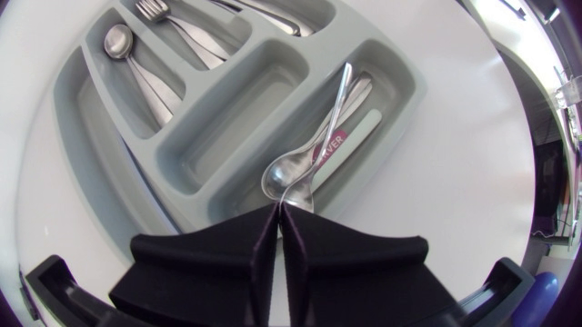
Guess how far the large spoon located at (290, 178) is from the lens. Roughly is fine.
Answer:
I'd say 14 cm.
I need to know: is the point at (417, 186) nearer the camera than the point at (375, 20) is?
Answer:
yes
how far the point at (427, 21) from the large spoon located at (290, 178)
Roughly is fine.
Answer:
The distance is about 27 cm.
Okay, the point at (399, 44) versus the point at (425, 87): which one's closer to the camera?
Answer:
Closer: the point at (425, 87)
